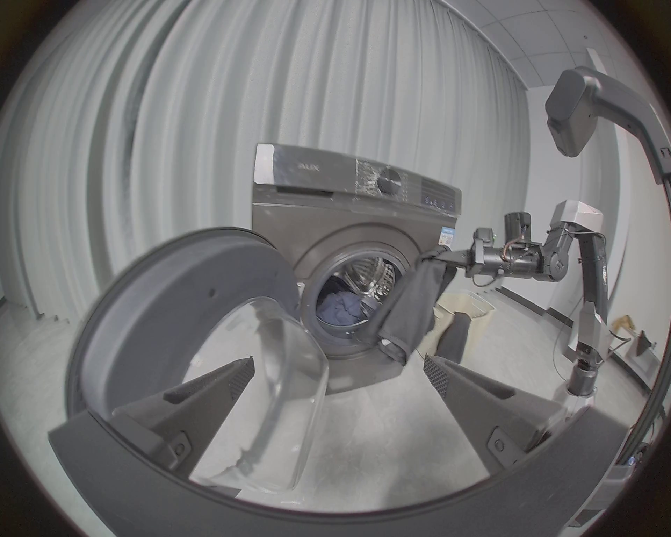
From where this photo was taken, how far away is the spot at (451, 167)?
40.7in
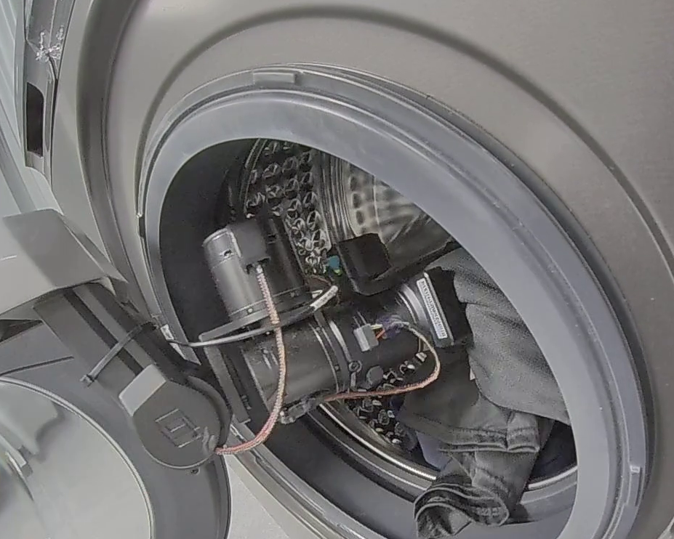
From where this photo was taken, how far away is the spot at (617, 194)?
2.7in
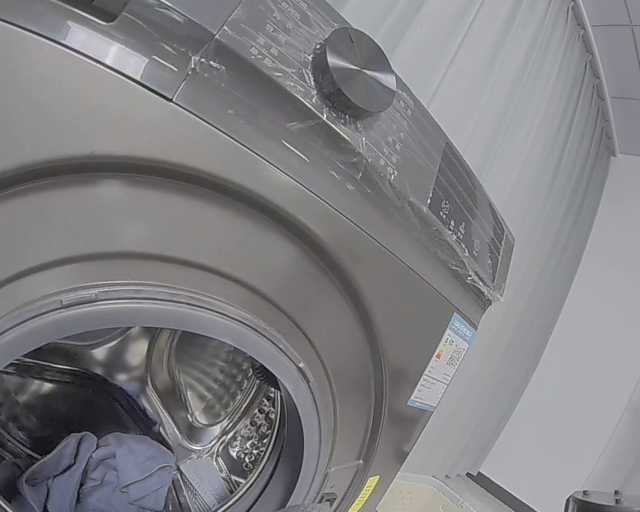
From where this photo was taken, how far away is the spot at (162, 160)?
6.8in
